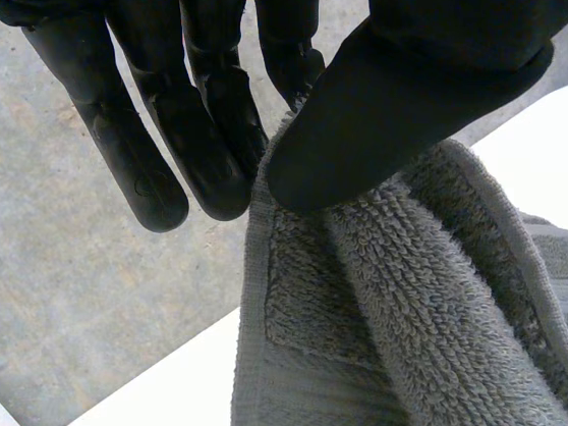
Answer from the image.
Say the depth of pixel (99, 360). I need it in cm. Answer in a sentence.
Along the camera's viewing axis, pixel (99, 360) is 63.0 centimeters out.
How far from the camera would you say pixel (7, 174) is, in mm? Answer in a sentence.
Measured from the camera, pixel (7, 174) is 571 millimeters away.
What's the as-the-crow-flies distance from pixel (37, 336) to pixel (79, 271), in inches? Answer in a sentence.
Taking depth into account, pixel (37, 336) and pixel (79, 271) are 4.7 inches apart.
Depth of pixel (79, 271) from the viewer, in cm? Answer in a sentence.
Relative to the camera, pixel (79, 271) sits at a depth of 61.2 centimeters.
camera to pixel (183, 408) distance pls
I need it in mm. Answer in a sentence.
Pixel (183, 408) is at a depth of 502 millimeters.
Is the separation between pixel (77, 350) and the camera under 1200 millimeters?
Yes
